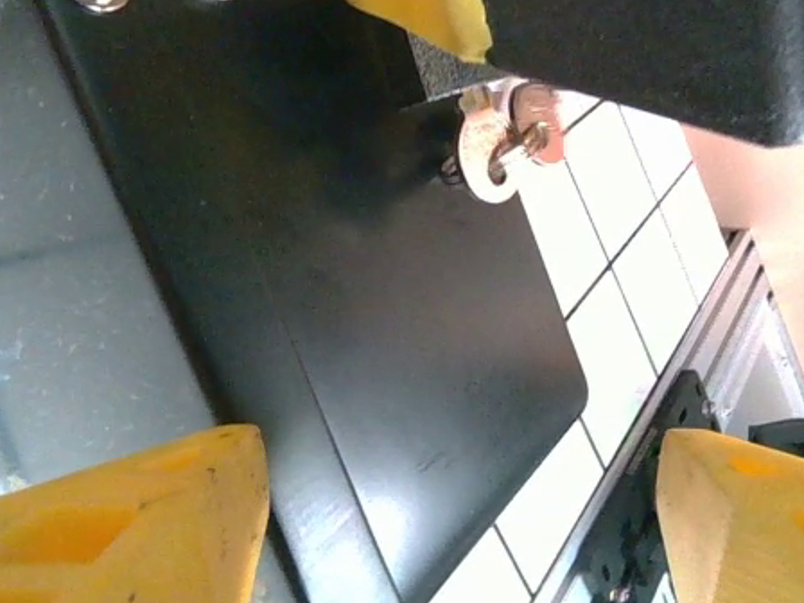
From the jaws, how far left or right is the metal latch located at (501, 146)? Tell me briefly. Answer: Around 8 mm right.
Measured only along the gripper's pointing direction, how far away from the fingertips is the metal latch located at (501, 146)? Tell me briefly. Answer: Close to 57 mm.
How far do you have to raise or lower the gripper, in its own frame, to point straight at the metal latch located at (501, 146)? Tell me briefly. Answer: Just 22 mm up.
